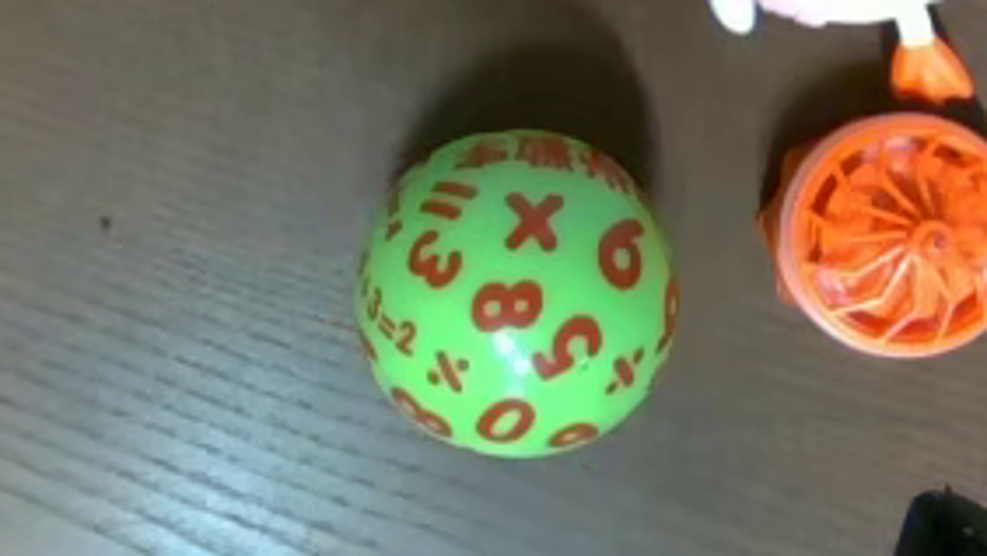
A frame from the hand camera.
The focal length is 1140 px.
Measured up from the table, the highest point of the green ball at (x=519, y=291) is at 66 mm.
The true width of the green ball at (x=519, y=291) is 60 mm.
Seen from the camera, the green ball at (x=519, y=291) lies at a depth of 205 mm.
